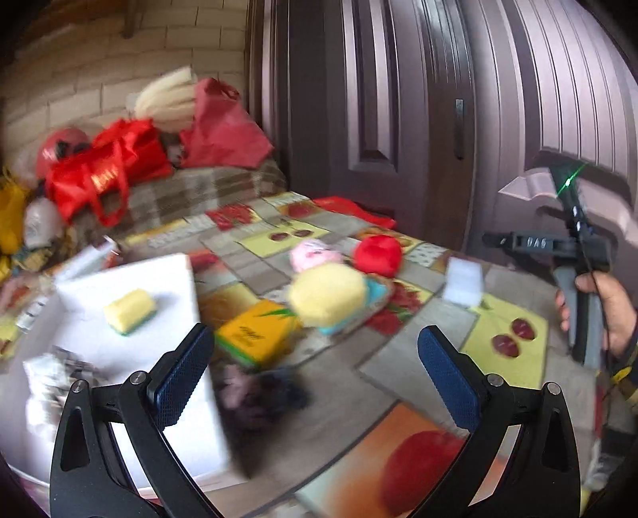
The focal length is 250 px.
> Please report the distance between the lens and point 495,199.
50.8 centimeters
> Work out how far the yellow-green sponge at 130,307 is from the camera's viewpoint.
21.3 centimeters
> Estimate how far from the lens point 371,399 is.
16.4 centimeters
> what is distance between point 355,204 and the yellow-green sponge at 130,307
80.8 centimeters
